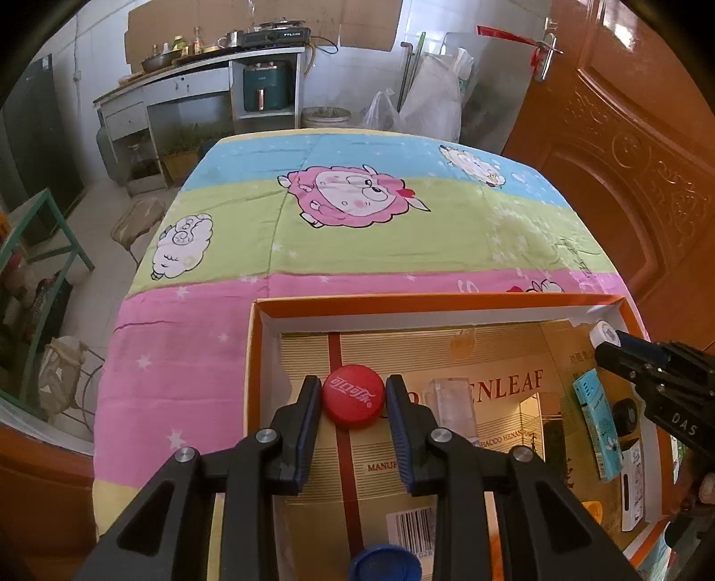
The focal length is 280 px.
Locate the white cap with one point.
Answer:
(604, 334)

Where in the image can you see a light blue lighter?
[599, 429]

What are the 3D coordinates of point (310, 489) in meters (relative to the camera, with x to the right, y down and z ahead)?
(-0.020, 0.079, 0.103)

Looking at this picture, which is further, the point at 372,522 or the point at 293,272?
the point at 293,272

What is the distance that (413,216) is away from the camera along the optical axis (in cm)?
21.9

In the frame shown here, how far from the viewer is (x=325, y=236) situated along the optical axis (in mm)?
194

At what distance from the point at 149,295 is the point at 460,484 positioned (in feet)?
0.649

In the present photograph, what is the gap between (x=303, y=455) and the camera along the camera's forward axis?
0.245 feet

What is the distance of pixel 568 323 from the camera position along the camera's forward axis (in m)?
0.172

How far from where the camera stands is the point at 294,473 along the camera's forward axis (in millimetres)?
67

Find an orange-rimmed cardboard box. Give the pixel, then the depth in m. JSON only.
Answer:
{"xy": [438, 301], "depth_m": 0.134}

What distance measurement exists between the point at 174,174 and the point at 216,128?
36.3 centimetres

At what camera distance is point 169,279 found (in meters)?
0.158

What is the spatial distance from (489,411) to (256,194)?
24.3 centimetres

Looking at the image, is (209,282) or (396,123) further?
(396,123)

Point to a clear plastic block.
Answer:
(452, 407)

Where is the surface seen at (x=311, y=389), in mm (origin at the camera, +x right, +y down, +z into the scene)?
(-18, 31, 108)

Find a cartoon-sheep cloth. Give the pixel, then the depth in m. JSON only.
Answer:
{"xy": [358, 233], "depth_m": 0.200}

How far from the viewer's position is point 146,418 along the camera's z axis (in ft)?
0.351

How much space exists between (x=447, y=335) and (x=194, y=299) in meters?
0.156

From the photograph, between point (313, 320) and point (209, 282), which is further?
point (209, 282)

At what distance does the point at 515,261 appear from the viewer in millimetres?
206

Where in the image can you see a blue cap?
(384, 564)
